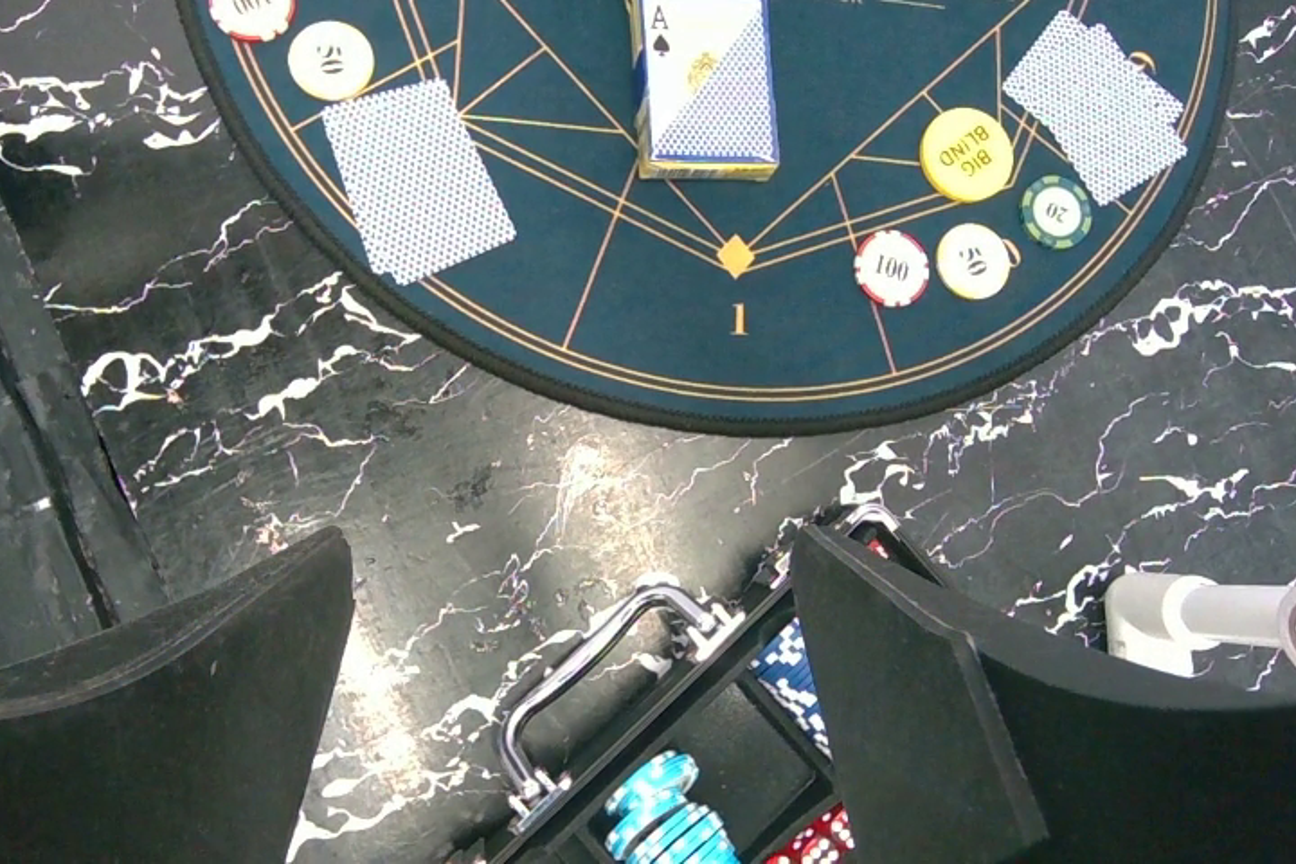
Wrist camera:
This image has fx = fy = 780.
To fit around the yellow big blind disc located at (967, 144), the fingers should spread 2 in.
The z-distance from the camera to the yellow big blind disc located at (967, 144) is 16 in.
